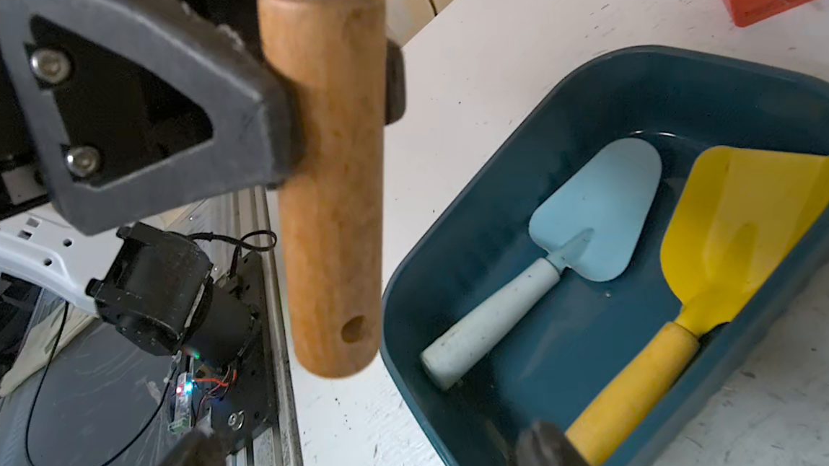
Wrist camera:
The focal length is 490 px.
Rebuilding this photo as paper cutout layers, should the wooden handle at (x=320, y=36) be placed in front of the yellow shovel at (x=753, y=198)?
yes
Turn the image upside down: which of the wooden handle or the yellow shovel at (x=753, y=198) would now appear higher?
the yellow shovel
Would `dist(the wooden handle) < dist(the yellow shovel at (x=753, y=198))` evaluate to true, with dist measured from the camera?
yes
Someone behind the camera has a finger on the yellow shovel at (x=753, y=198). Should I tell them to slide it left or right to reach the wooden handle?
left
If the yellow shovel at (x=753, y=198) is nudged a bit to the left in the camera view, does the horizontal gap between it and the wooden handle shrink?
yes
If this image is rotated 90 degrees counterclockwise, would the pale blue shovel at (x=589, y=219) end up above or below the gripper?
above
